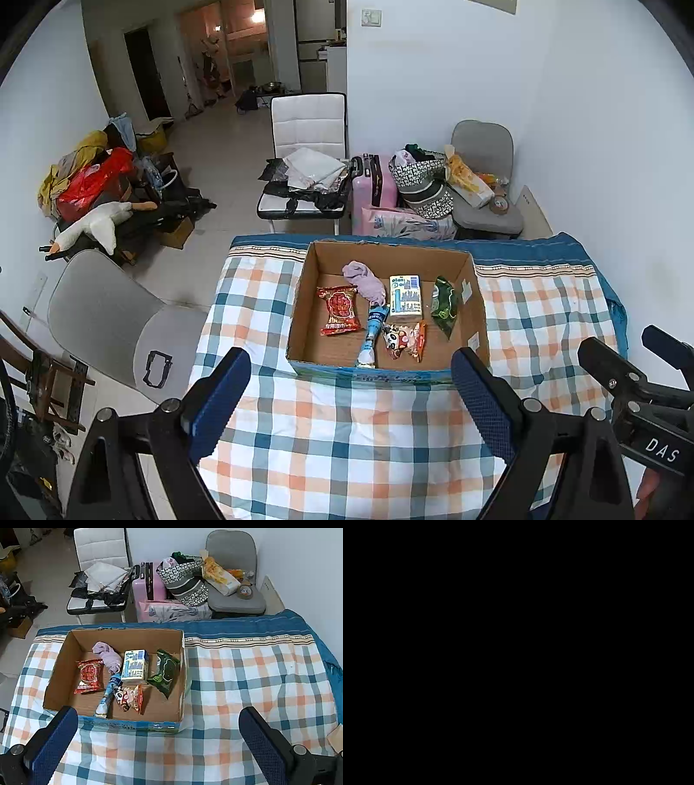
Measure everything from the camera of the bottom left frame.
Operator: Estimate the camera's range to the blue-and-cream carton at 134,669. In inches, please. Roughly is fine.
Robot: 20 in, roughly.
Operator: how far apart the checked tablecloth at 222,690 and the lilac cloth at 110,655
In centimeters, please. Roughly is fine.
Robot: It's about 34 cm.
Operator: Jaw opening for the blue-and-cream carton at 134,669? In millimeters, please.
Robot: 71 mm wide.
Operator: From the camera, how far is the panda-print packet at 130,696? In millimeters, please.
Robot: I'd estimate 470 mm.
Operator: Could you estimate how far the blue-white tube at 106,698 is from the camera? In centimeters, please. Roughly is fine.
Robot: 49 cm, roughly.
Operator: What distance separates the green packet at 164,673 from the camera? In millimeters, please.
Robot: I'd say 493 mm.
